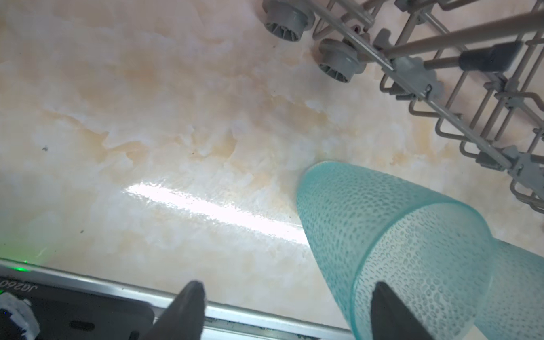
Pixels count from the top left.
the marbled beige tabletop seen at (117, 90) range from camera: 180mm
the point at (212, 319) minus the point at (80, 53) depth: 70mm
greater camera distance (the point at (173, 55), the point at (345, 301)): the point at (173, 55)
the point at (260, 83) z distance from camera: 198mm
